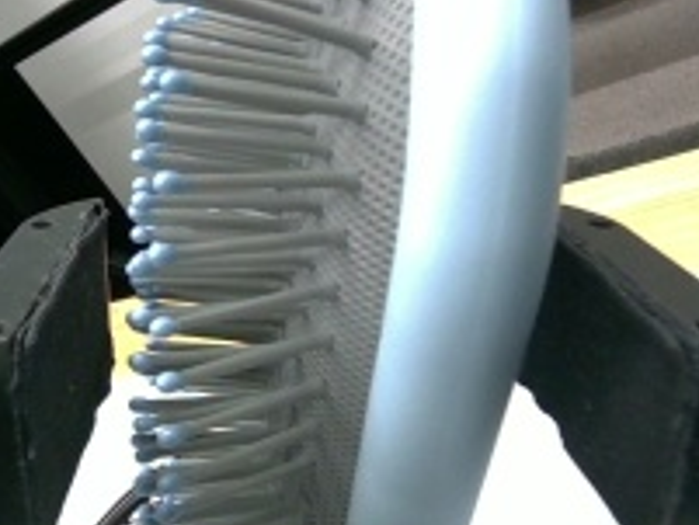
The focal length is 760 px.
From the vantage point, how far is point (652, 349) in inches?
3.13

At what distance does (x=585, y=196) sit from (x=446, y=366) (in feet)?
1.056

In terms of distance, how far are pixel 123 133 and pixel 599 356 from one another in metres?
1.623

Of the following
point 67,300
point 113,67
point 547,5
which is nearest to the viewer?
point 547,5

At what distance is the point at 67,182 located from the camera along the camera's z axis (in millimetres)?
1441

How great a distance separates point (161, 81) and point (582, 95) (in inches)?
62.22

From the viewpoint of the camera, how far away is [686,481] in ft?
0.259

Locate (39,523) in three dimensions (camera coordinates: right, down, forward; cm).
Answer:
(-3.2, 2.7, 7.5)

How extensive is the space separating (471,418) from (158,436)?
29mm

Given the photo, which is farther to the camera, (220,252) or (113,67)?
(113,67)

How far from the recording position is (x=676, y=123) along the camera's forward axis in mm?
1357

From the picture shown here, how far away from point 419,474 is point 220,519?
20mm

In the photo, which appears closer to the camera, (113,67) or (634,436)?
(634,436)

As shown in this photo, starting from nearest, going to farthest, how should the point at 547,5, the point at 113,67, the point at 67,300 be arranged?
the point at 547,5 < the point at 67,300 < the point at 113,67

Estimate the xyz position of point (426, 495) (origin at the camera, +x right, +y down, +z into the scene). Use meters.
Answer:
(0.007, 0.022, 0.075)

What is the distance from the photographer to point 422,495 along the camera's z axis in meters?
0.075

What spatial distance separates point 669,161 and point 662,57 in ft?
4.210

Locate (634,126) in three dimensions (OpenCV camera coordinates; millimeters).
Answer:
(497, -243, 1400)

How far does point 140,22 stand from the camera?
4.583 feet

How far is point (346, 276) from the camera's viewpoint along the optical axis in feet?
0.201

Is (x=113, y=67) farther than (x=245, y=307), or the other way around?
(x=113, y=67)

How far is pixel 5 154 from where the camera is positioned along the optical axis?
1381mm

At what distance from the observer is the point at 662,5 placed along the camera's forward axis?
163.3 centimetres
